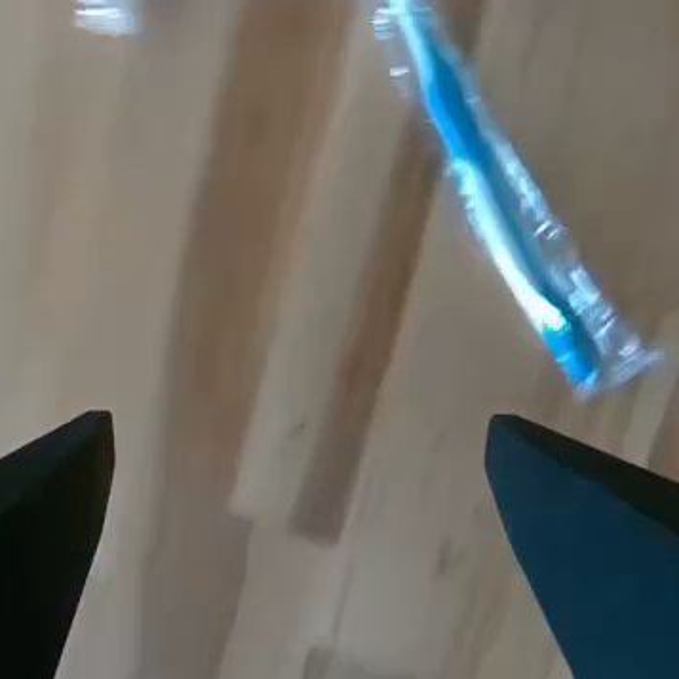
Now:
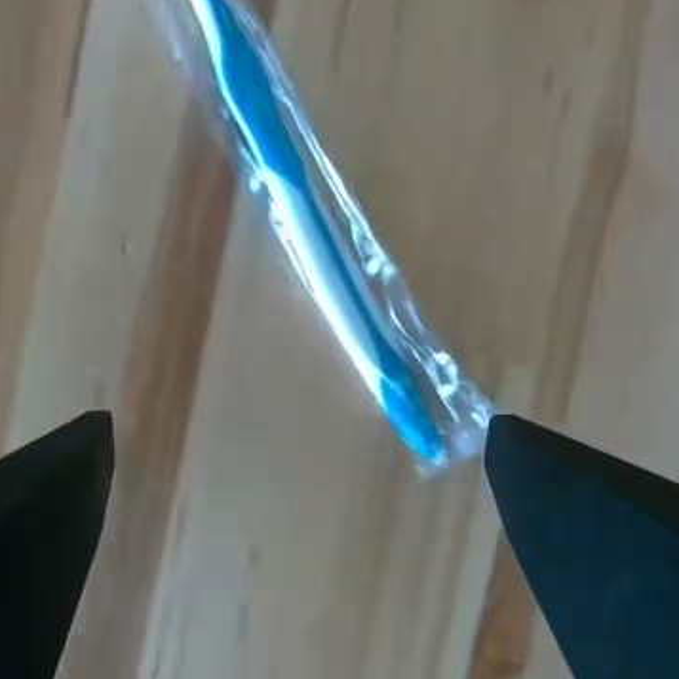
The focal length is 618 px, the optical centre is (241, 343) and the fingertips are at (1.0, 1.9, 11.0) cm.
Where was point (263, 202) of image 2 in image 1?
[455, 186]
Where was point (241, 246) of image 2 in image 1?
[437, 224]
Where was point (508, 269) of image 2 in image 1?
[671, 234]
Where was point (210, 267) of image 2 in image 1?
[412, 235]
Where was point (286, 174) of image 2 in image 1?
[473, 161]
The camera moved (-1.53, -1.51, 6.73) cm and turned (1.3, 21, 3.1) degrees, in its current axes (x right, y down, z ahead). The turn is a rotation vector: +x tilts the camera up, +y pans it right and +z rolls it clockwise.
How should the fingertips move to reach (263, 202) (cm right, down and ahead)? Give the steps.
In image 1: (455, 186)
Lens distortion: small
With the camera's turn undone = (455, 186) rotated by (-1.3, -21, -3.1) degrees = (212, 204)
Parallax in x = 212 - 263 = -51 px
Pixels from centre = 212 - 241 = -29 px
Depth = (focal length * move right - pixels from centre * move ahead) / parallax = (618 * (-1.53) - (-29) * 6.73) / (-51) = (-945.54 - (-195.17)) / (-51) = -750.37 / (-51) = 14.7 cm
Right of the camera = (x - centre x) * depth / focal length = (263 - 241) * 14.7 / 618 = 0.5 cm
Down from the camera = (y - centre y) * depth / focal length = (202 - 343) * 14.7 / 618 = -3.4 cm
From the fingertips = (right, down, depth) - fingertips = (0.5, -3.4, 14.7) - (1.0, 1.9, 11.0) = (-0.5, -5.3, 3.7) cm
Between the fingers? no
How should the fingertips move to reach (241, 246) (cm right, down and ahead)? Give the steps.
In image 1: (437, 224)
Lens distortion: small
With the camera's turn undone = (437, 224) rotated by (-1.3, -21, -3.1) degrees = (198, 240)
Parallax in x = 198 - 241 = -43 px
Pixels from centre = 198 - 241 = -43 px
Depth = (focal length * move right - pixels from centre * move ahead) / parallax = (618 * (-1.53) - (-43) * 6.73) / (-43) = (-945.54 - (-289.39)) / (-43) = -656.15 / (-43) = 15.3 cm
Right of the camera = (x - centre x) * depth / focal length = (241 - 241) * 15.3 / 618 = 0.0 cm
Down from the camera = (y - centre y) * depth / focal length = (246 - 343) * 15.3 / 618 = -2.4 cm
From the fingertips = (right, down, depth) - fingertips = (0.0, -2.4, 15.3) - (1.0, 1.9, 11.0) = (-1.0, -4.3, 4.3) cm
Between the fingers? no
